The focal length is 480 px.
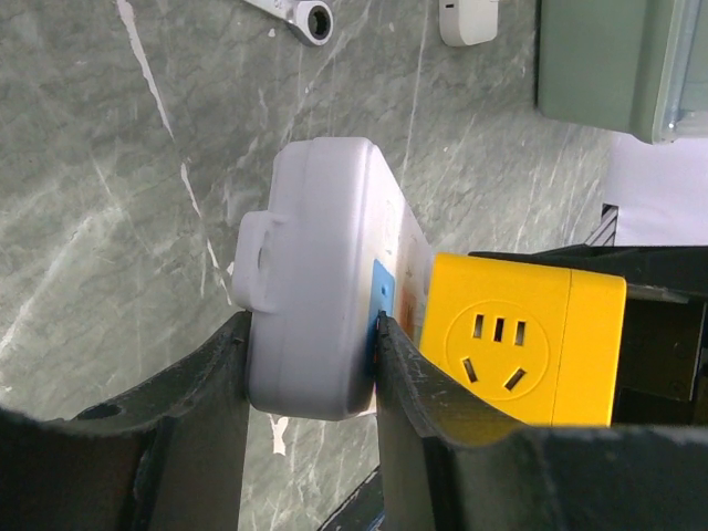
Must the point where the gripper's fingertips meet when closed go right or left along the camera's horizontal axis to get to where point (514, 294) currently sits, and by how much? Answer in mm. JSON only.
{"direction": "right", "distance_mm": 62}

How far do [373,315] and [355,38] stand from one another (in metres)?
0.205

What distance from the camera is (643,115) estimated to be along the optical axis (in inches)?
15.29

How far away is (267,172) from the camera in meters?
0.258

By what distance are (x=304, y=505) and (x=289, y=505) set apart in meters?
0.018

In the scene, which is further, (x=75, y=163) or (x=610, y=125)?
(x=610, y=125)

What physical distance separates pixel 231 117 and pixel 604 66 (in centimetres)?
32.3

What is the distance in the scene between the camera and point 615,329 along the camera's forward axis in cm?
14.3

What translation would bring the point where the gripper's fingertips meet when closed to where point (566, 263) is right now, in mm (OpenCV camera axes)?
(89, -19, 28)

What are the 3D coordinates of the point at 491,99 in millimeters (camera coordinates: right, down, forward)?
(116, -140, 405)

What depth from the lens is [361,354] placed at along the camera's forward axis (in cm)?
12.8

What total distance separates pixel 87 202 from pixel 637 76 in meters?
0.399

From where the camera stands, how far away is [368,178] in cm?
13.0

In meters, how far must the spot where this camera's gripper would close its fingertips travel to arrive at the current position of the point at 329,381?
0.030

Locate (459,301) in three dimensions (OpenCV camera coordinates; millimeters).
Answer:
(34, 12, 157)

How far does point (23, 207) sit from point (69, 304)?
4.5 cm

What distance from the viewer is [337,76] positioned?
276 mm

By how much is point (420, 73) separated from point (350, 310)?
0.256 meters

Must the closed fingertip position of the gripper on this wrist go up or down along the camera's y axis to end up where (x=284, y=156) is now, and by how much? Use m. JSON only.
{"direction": "up", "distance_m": 0.048}

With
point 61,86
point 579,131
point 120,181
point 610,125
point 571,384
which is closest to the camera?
point 571,384

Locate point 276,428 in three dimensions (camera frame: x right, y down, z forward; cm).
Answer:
(-5.3, 11.0, 31.8)

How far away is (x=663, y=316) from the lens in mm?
196

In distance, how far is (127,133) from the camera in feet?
0.654

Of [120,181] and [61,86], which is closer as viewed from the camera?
[61,86]

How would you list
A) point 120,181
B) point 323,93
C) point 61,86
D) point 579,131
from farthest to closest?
point 579,131
point 323,93
point 120,181
point 61,86

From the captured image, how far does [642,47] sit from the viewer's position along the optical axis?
368mm

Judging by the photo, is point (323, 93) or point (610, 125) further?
point (610, 125)
